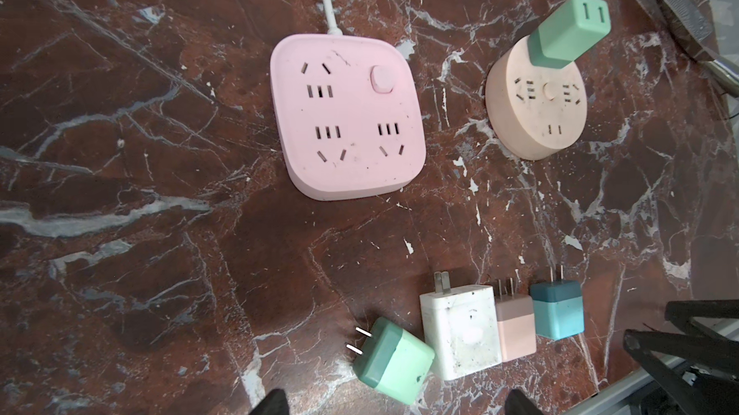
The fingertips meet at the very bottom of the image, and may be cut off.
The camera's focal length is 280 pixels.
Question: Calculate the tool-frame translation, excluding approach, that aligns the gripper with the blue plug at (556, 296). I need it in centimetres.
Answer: Right by 14.2 cm, then down by 6.1 cm.

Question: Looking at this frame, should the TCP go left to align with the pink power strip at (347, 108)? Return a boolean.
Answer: True

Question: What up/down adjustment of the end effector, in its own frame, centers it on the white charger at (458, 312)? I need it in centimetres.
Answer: Down by 4.4 cm.

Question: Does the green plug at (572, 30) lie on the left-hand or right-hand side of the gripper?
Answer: Right.

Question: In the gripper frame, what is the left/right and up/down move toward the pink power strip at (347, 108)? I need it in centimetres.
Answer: Left by 3.2 cm, then up by 8.1 cm.

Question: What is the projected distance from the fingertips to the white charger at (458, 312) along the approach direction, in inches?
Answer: 4.0 in.

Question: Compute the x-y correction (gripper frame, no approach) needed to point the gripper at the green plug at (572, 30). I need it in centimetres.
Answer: Right by 13.8 cm, then up by 13.1 cm.

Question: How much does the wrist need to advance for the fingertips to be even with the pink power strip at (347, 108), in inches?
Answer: 5.7 in.

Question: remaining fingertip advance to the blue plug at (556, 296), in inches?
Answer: 5.6 in.

